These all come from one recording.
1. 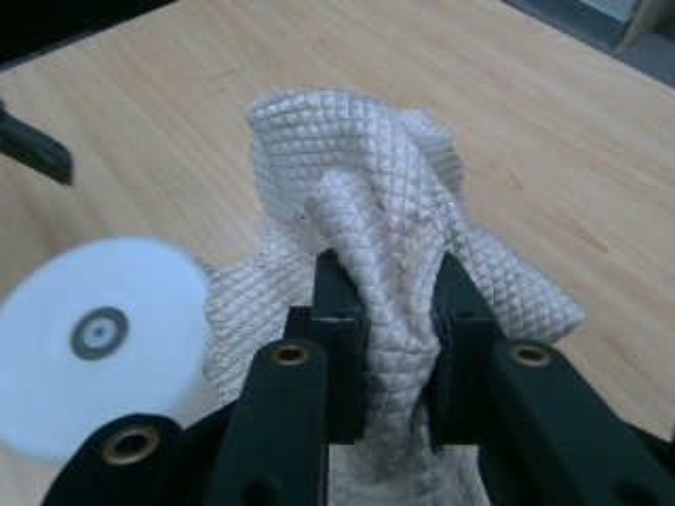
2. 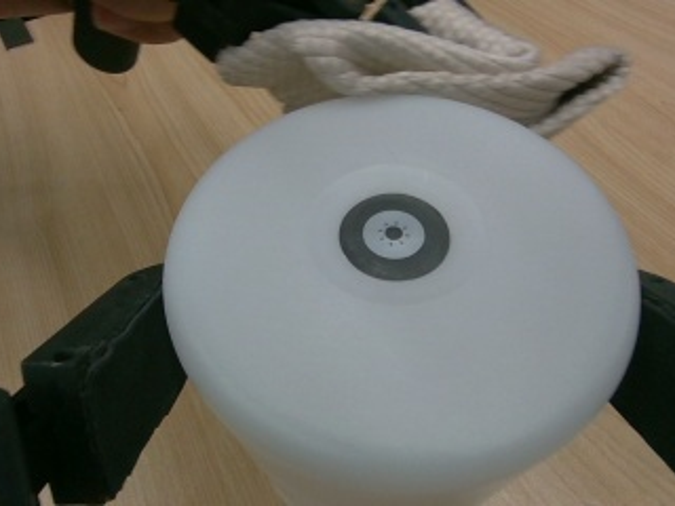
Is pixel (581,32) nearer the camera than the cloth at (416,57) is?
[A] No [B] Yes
A
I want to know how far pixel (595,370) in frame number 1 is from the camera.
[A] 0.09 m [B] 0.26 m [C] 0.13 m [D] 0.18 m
B
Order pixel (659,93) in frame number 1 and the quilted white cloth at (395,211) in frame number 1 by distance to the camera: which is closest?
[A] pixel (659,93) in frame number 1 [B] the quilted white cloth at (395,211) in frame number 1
B
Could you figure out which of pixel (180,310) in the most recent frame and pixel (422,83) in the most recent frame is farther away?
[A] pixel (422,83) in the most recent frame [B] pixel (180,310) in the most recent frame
A
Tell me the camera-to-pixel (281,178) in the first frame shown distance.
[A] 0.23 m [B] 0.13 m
B
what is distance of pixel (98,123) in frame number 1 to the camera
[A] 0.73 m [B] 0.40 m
B
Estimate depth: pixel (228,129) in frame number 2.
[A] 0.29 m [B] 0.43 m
A
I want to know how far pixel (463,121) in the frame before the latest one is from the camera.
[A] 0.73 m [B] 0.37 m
B
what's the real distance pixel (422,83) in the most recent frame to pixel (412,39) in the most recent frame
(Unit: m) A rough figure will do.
0.01 m
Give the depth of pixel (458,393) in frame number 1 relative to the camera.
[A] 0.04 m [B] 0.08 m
B
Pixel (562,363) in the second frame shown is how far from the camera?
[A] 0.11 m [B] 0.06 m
B
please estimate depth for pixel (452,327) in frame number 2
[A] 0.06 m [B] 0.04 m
A
